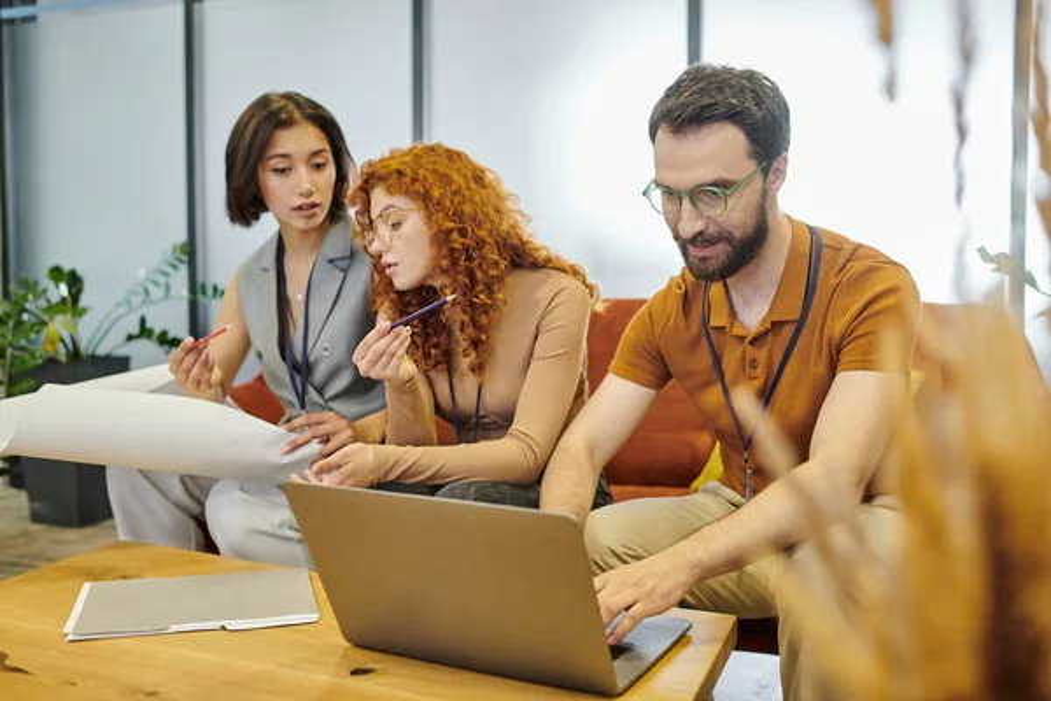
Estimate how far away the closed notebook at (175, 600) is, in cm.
146.7
